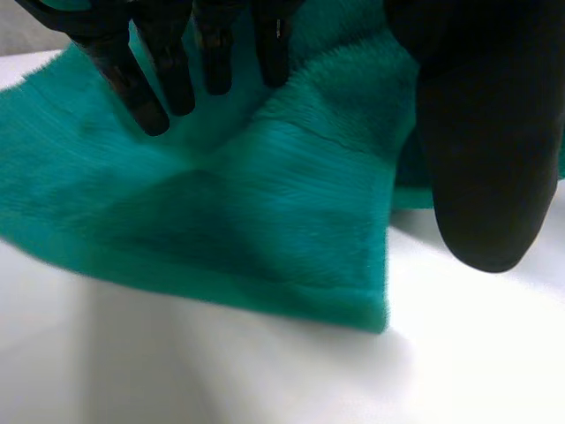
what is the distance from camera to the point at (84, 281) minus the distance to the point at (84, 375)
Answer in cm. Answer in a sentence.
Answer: Compared with the point at (84, 375), the point at (84, 281) is farther from the lens by 3.0 cm.
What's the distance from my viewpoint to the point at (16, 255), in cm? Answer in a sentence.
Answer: By my estimate, the point at (16, 255) is 16.9 cm from the camera.
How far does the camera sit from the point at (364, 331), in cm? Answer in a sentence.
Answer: In this image, the depth of the point at (364, 331) is roughly 14.3 cm.
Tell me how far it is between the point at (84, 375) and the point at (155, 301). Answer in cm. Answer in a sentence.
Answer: The actual distance between the point at (84, 375) and the point at (155, 301) is close to 3.7 cm.
